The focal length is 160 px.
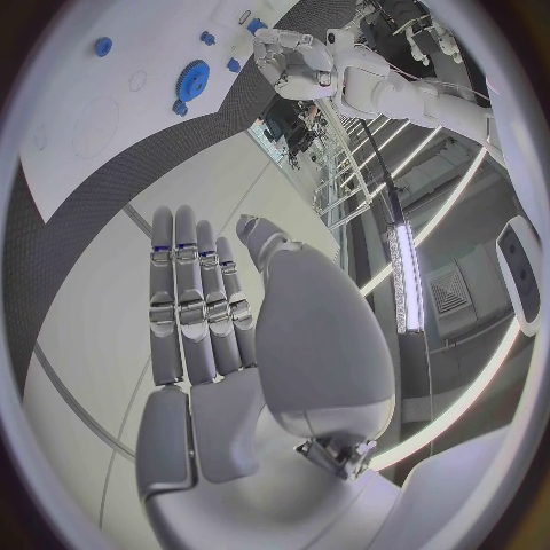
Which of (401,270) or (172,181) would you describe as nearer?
(401,270)

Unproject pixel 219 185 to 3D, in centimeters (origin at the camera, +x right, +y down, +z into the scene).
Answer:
(-41.8, -59.6, 116.7)

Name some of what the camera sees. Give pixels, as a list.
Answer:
- gear (196, 78)
- board (97, 131)

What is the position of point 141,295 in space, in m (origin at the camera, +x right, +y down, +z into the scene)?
(-0.856, 0.110, 0.821)

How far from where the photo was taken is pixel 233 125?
44.7 cm

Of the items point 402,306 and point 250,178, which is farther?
point 250,178

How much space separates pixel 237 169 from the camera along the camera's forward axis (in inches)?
47.71

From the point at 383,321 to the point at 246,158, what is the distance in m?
2.583

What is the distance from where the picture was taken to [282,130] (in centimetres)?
154.6

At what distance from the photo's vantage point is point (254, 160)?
1.238 meters

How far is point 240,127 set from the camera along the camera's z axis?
1.722 ft

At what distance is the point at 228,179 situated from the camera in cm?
119.6

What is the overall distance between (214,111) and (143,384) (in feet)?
4.189

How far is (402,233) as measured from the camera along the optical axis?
0.515 m

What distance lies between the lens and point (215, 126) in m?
0.353

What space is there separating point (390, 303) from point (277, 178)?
227.7 cm

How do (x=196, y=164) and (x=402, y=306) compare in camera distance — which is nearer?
(x=402, y=306)

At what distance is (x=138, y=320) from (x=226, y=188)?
1054 millimetres
